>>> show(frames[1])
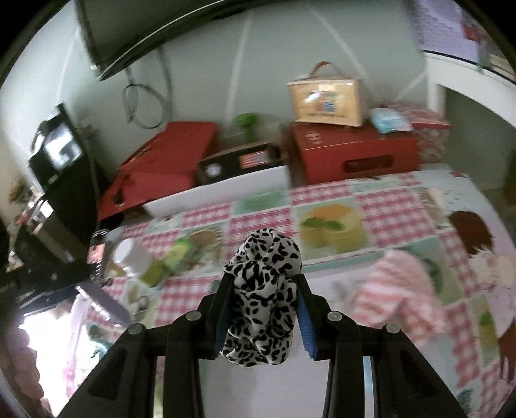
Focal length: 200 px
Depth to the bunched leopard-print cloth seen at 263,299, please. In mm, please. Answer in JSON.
{"value_mm": 98}
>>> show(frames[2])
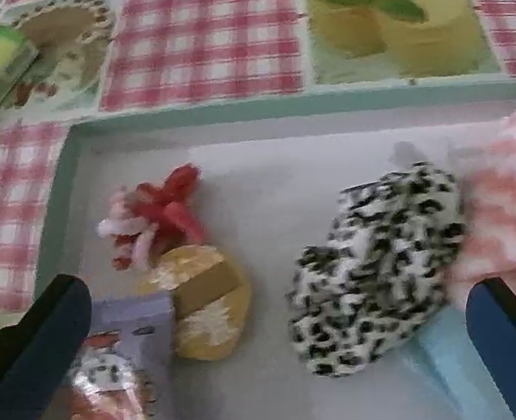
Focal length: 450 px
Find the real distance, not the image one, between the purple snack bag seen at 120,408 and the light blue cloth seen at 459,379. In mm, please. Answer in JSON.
{"value_mm": 132}
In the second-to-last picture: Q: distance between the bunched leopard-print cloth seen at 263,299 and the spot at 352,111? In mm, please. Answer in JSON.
{"value_mm": 508}
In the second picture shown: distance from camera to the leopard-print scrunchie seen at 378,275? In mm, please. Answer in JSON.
{"value_mm": 159}
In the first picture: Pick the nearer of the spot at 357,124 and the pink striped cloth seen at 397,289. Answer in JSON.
{"value": "pink striped cloth seen at 397,289"}
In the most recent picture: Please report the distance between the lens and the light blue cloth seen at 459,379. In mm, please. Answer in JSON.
{"value_mm": 158}
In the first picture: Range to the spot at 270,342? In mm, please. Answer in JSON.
{"value_mm": 97}
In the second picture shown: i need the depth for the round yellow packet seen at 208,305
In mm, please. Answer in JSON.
{"value_mm": 182}
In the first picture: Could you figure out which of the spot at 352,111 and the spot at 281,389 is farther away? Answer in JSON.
{"value": "spot at 352,111"}
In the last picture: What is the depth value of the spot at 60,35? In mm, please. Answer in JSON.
{"value_mm": 287}
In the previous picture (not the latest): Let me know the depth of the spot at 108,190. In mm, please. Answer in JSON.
{"value_mm": 592}
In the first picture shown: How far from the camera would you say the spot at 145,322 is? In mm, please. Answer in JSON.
{"value_mm": 279}
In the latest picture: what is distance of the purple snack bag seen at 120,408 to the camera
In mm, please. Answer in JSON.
{"value_mm": 161}
